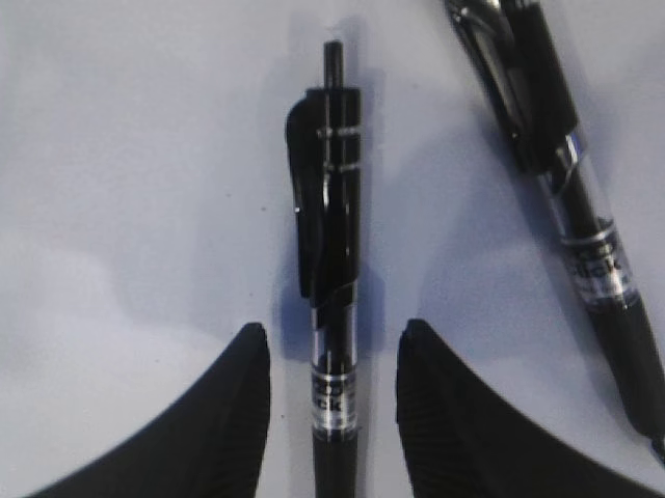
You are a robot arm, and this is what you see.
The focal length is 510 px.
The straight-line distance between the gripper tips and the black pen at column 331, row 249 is 1 inch.
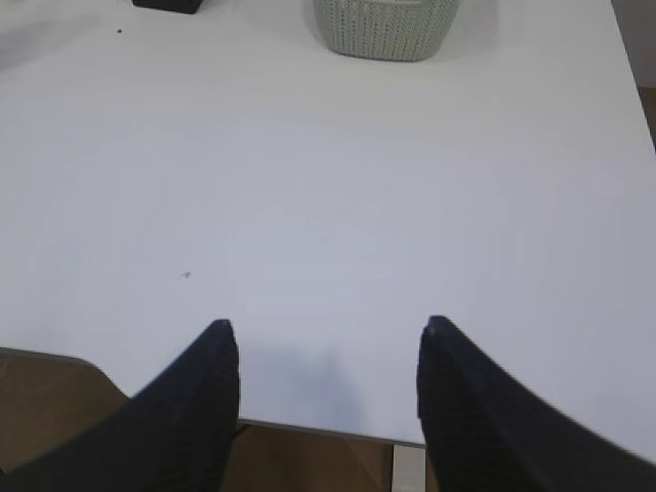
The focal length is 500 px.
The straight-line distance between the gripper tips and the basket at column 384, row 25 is 16 inches.
